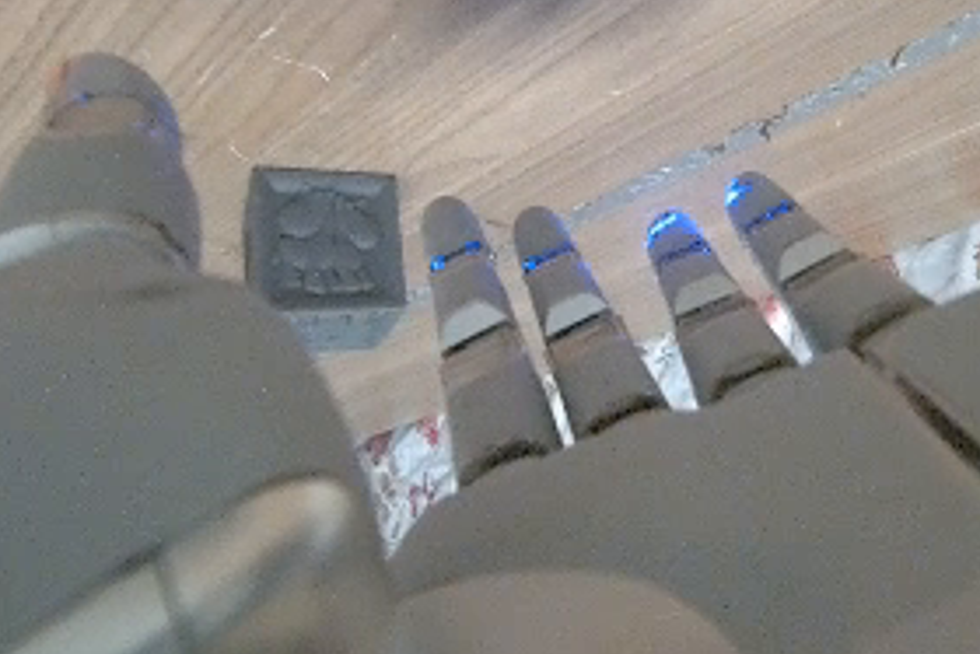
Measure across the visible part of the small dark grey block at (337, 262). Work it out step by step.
Actual size ≈ 5.4 cm
Edges: (246, 262), (400, 262)
Apparent size = 400 - 246 = 154 px
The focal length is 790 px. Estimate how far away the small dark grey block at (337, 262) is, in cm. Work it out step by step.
Distance = focal length · actual size / apparent size = 790 · 5.4 / 154 = 27.7 cm
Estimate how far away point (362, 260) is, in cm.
29.8
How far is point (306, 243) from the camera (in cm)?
29.1
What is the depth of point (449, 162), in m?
0.318
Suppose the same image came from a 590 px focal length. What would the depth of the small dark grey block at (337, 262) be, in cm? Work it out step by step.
Distance = focal length · actual size / apparent size = 590 · 5.4 / 154 = 20.7 cm
